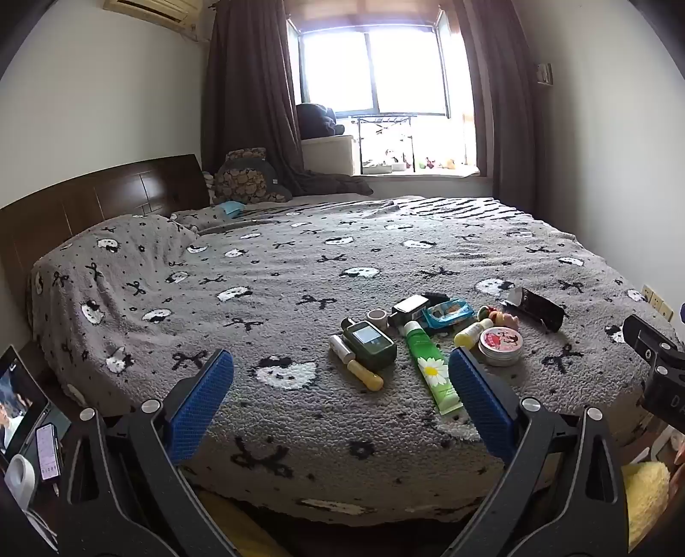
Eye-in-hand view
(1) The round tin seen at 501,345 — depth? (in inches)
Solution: 12.2 inches
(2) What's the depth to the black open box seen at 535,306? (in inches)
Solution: 14.9 inches
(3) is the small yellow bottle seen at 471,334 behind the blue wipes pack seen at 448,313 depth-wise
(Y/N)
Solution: N
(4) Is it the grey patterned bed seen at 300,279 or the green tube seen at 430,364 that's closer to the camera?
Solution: the green tube
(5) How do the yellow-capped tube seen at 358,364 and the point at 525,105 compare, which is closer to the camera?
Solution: the yellow-capped tube seen at 358,364
